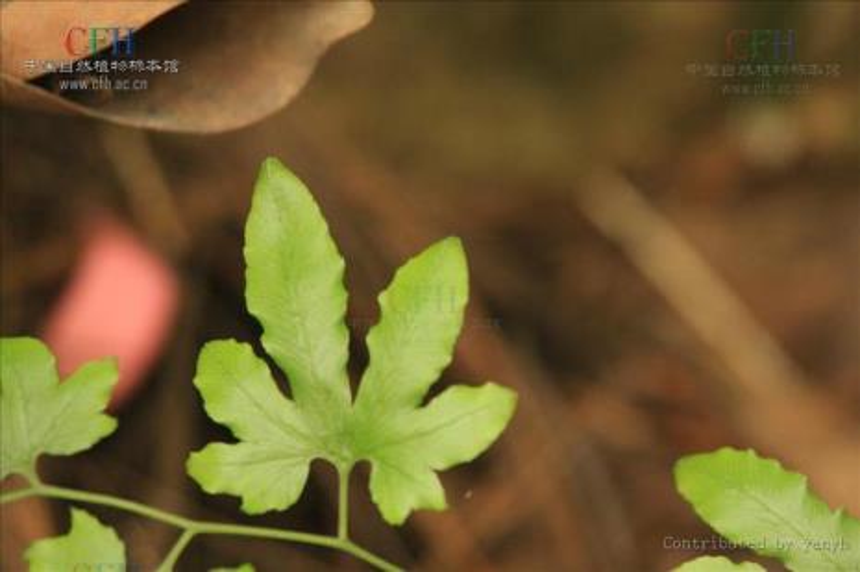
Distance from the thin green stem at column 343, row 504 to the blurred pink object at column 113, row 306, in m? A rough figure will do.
0.07 metres
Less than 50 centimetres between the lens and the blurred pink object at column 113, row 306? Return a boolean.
true
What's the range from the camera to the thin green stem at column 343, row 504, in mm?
167 millimetres
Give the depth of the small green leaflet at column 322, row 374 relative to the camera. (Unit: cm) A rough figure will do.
16 centimetres
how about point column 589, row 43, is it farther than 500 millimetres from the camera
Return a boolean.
false
